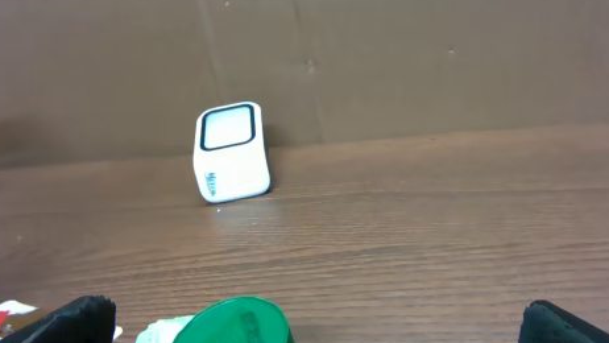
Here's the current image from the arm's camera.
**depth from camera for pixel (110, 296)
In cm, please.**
42.2cm

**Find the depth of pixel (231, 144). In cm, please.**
53.9cm

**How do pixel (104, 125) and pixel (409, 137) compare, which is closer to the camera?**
pixel (409, 137)

